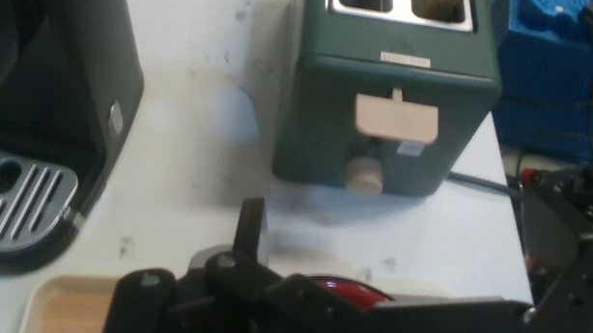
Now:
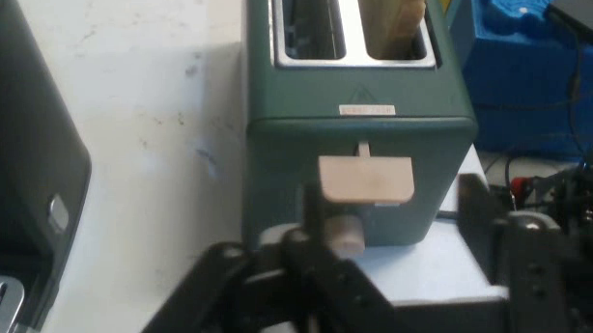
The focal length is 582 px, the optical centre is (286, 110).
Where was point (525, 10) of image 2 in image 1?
[561, 9]
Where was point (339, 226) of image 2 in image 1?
[362, 166]
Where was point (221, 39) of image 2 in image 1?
out of view
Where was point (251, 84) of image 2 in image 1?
[305, 23]
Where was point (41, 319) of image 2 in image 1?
[89, 207]
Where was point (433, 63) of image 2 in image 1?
[470, 28]
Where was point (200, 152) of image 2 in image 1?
[241, 89]
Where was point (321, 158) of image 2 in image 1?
[358, 96]
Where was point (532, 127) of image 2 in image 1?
[549, 125]
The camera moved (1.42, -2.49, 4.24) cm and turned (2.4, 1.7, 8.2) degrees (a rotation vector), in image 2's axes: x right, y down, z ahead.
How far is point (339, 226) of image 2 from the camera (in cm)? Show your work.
Same point in image 1: (362, 166)
Lens distortion: small
Without the rotation = (362, 166) rotated by (-2.4, -1.7, -8.2) degrees = (354, 180)
Disparity in y = 180 - 226 = -46 px
Pixels from centre = 180 - 110 = 70 px
Depth = (focal length · move down - pixels from centre · move ahead) / disparity = (582 · (-2.49) - 70 · 4.24) / (-46) = (-1449.18 - 296.8) / (-46) = -1745.98 / (-46) = 38.0 cm
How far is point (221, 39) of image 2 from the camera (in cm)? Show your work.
Same point in image 1: out of view, so can't triangulate
Estimated depth ≈ 55.2 cm
